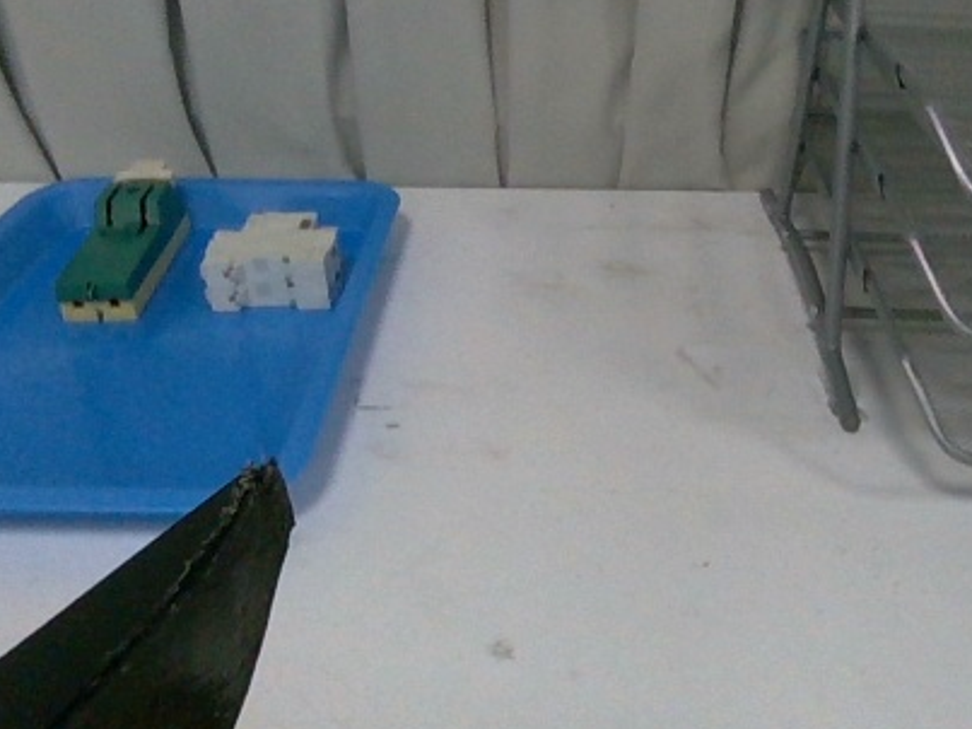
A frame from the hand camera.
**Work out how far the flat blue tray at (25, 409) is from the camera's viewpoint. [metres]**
The depth is 0.518 metres.

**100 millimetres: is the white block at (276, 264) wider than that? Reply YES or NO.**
NO

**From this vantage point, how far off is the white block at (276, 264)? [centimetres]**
It's about 58.5 centimetres away.

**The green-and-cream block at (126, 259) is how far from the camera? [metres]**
It's roughly 0.593 metres from the lens.

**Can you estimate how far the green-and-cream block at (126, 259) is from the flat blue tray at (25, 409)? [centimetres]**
It comes to 11.3 centimetres.

